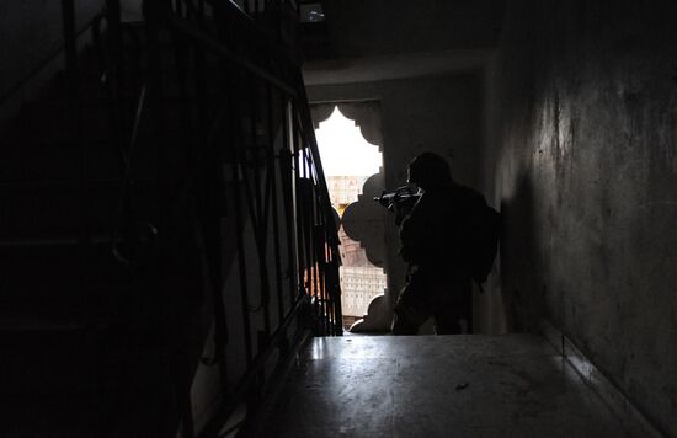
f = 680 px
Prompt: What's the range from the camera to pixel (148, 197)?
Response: Approx. 2.72 metres.

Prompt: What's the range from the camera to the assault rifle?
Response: Approx. 4.55 metres.

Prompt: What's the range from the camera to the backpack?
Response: Approx. 4.03 metres.

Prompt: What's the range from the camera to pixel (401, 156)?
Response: Approx. 5.34 metres.

